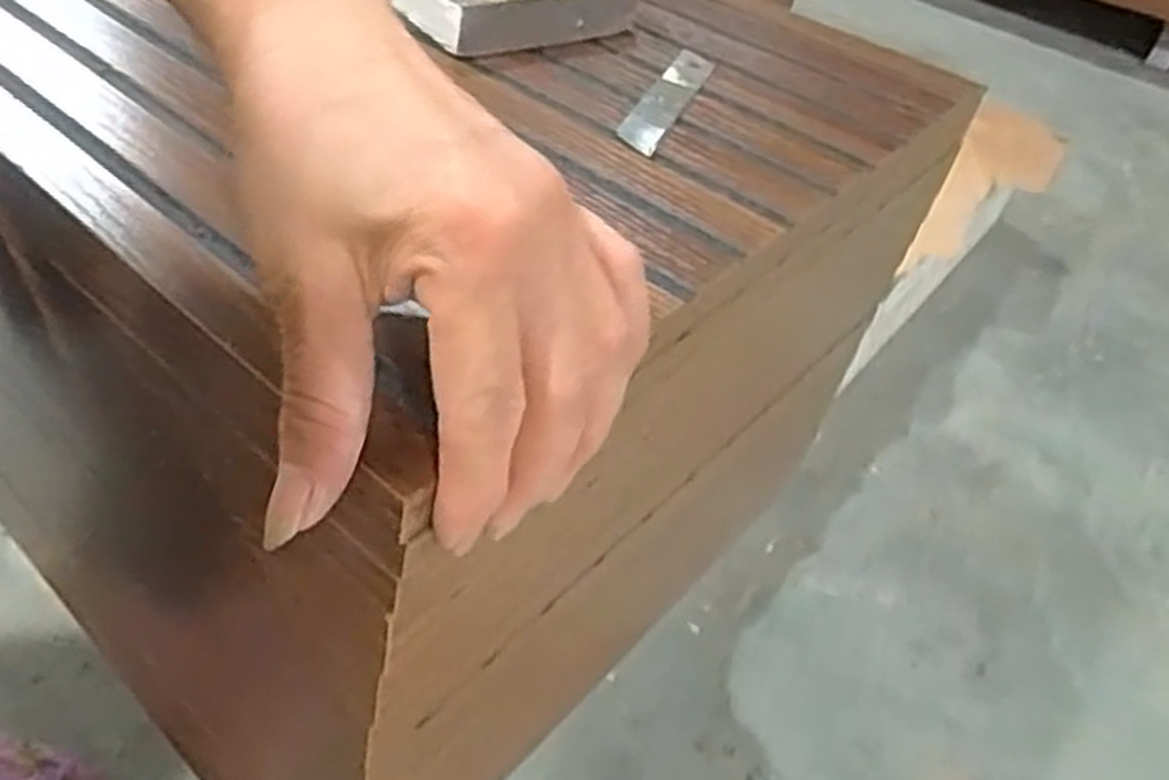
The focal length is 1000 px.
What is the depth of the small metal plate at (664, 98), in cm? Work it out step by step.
Edges: (698, 54), (630, 150)
Actual size ≈ 4.9 cm
Apparent size = √((698 - 630)² + (150 - 54)²) = 118 px
Depth = focal length · actual size / apparent size = 1000 · 4.9 / 118 = 41.5 cm
